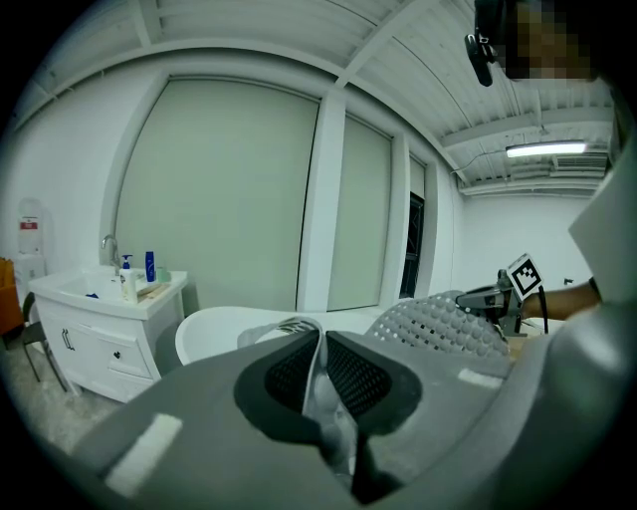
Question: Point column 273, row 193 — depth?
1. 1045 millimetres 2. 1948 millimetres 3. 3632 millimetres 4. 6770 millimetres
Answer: 1

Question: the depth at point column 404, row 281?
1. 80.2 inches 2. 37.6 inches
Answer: 1

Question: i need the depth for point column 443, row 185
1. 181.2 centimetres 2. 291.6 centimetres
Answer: 1

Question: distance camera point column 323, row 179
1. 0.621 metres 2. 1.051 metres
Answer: 2

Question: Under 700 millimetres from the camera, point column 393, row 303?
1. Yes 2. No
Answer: 2

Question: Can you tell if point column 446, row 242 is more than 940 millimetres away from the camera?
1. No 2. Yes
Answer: 2

